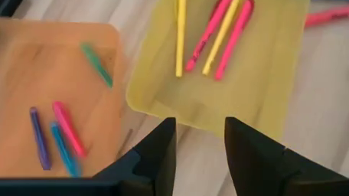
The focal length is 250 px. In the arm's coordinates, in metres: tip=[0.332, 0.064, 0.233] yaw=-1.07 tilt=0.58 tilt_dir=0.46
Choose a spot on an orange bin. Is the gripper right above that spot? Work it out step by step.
Orange bin: at (23, 92)
Spot straight below the gripper: (183, 141)
Error right in the picture: about -0.228 m
Error up in the picture: about 0.068 m
Picture right, in the arm's axes = (cos(yaw), sin(yaw)) = (cos(-1.07), sin(-1.07)) = (0.480, -0.877)
Picture up, in the arm's axes = (-sin(yaw), cos(yaw)) = (0.877, 0.480)
Move = error right * picture right + error up * picture up = -0.228 * (0.480, -0.877) + 0.068 * (0.877, 0.480) = (-0.050, 0.233) m
Target = tip + move = (0.332, 0.064) + (-0.050, 0.233) = (0.282, 0.297) m
Length of the move = sqrt((-0.050)^2 + 0.233^2) = 0.238 m
Lined up (within 0.02 m)? 0.238 >= 0.02, so no
